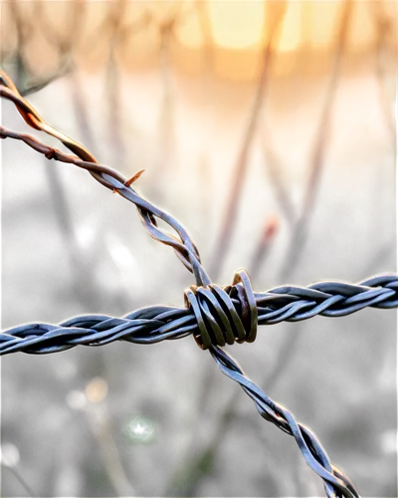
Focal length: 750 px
the wire knot joint seen at 224,312 observed depth	20 centimetres
the spot at pixel 381,286 distance to camera	20 centimetres
sensor-to-spot at pixel 130,184 distance	20 centimetres
estimated depth of the spot at pixel 204,316	20 centimetres
